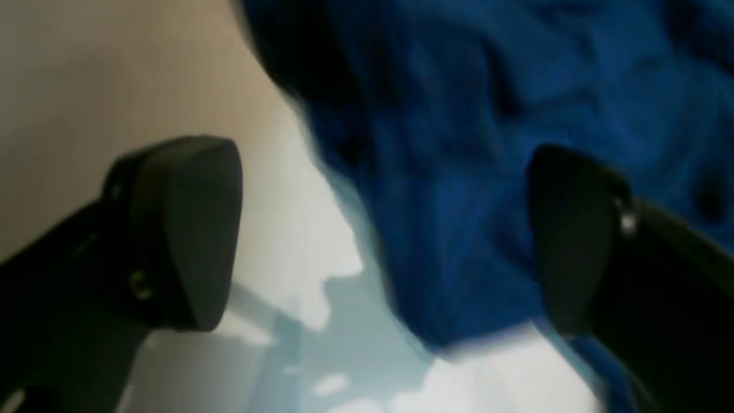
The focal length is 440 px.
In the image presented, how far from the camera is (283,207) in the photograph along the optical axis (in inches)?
7.79

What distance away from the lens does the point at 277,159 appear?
19.9cm

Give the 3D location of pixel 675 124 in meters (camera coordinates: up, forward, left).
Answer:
(0.040, 0.213, -0.152)

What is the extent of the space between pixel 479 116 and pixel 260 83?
10.0 cm

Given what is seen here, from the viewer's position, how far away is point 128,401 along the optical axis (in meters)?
0.190

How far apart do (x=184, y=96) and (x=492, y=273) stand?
0.159m

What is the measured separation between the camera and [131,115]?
196mm

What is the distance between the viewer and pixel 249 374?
0.193m

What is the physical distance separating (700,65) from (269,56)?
21.2 cm

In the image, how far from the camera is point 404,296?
0.644 ft

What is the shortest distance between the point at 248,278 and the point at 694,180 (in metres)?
0.217

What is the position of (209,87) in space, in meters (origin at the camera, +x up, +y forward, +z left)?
(0.053, 0.198, 0.070)

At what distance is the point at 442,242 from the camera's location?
19.5cm

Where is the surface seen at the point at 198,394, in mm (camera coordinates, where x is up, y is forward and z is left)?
(-81, 192, 73)

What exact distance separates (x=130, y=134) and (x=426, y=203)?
13.3 centimetres

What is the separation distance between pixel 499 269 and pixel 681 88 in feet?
0.429

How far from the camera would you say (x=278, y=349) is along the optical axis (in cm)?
19.5

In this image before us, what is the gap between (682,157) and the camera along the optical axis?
211 mm
